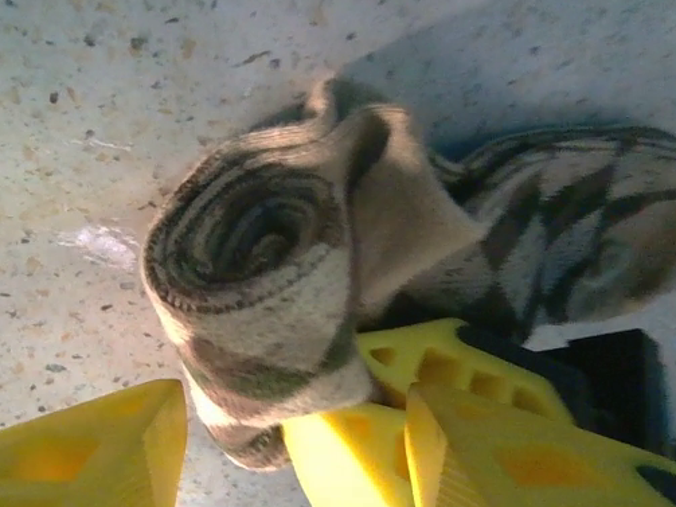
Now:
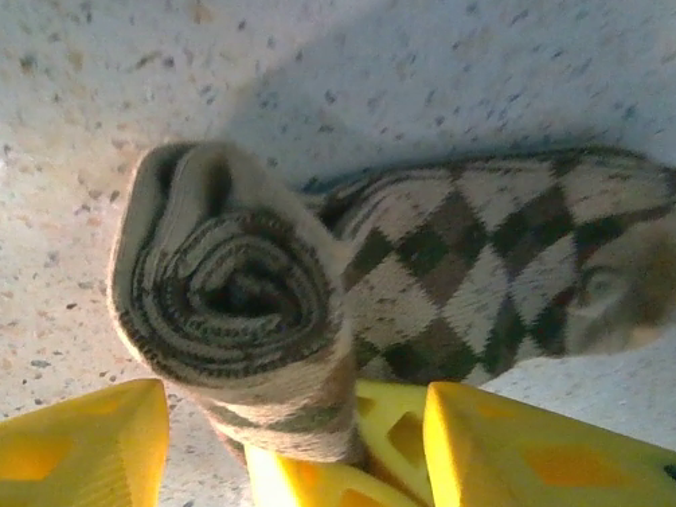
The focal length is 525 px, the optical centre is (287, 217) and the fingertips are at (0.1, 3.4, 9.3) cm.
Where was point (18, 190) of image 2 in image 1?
[87, 180]
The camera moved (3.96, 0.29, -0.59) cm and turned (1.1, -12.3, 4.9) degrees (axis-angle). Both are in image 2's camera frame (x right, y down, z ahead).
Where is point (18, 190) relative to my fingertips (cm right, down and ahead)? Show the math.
In image 1: (87, 180)
Lens distortion: small
Corrected for the turn = (87, 180) rotated by (-1.1, 12.3, -4.9) degrees = (206, 203)
Parallax in x = 206 - 18 = 188 px
Pixels from centre = 206 - 287 = -81 px
Depth = (focal length * move right - pixels from centre * move ahead) / parallax = (525 * 3.96 - (-81) * (-0.59)) / 188 = (2079 - 47.79) / 188 = 2031.21 / 188 = 10.8 cm
Right of the camera = (x - centre x) * depth / focal length = (18 - 287) * 10.8 / 525 = -5.5 cm
Down from the camera = (y - centre y) * depth / focal length = (190 - 217) * 10.8 / 525 = -0.6 cm
Offset = (right, down, depth) - fingertips = (-5.5, -0.6, 10.8) - (0.1, 3.4, 9.3) = (-5.6, -4.0, 1.5) cm
Between the fingers? no
